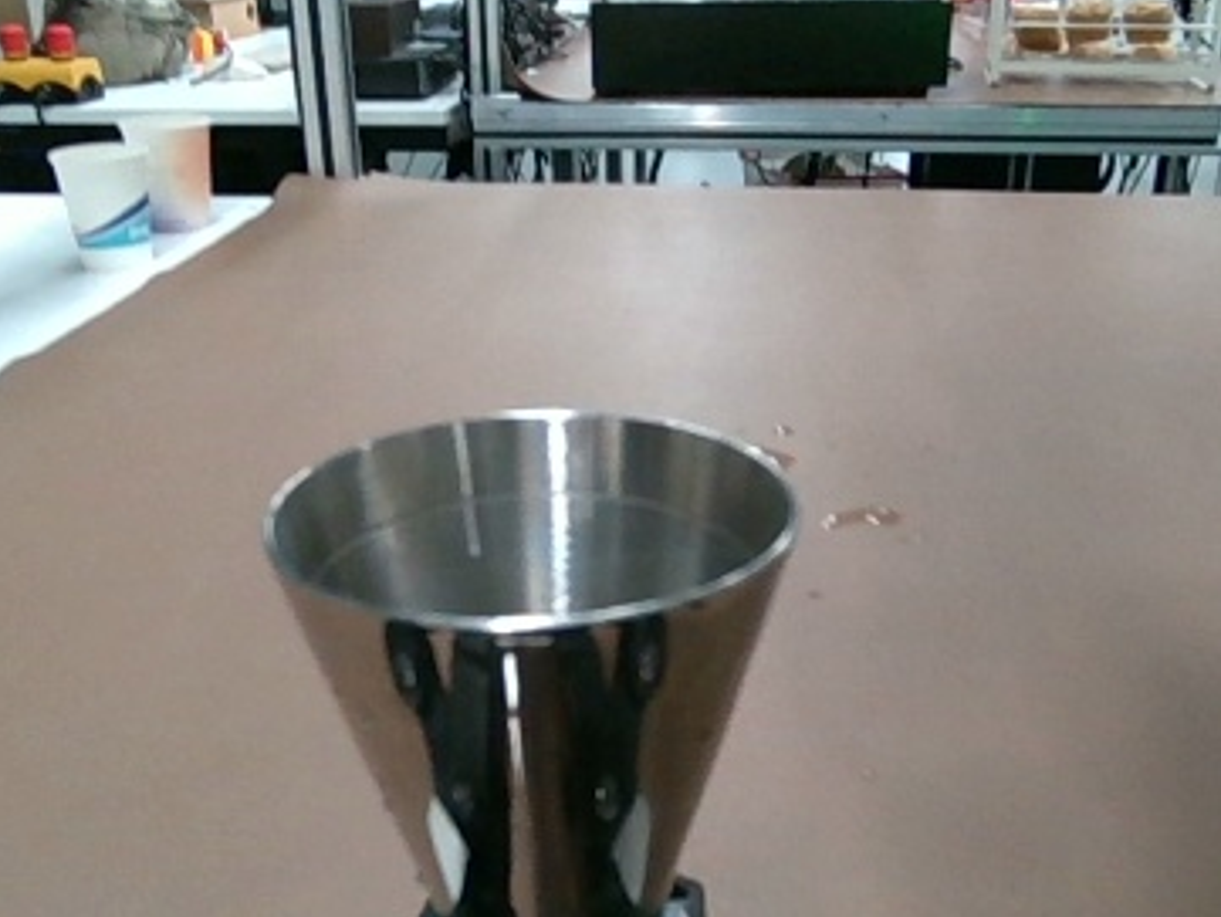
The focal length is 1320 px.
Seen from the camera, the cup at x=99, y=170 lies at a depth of 961 millimetres.
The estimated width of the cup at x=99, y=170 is 57 millimetres.
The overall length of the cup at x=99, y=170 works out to 91 millimetres.
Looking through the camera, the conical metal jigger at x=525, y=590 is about 133 millimetres away.
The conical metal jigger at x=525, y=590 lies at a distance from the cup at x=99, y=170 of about 950 millimetres.
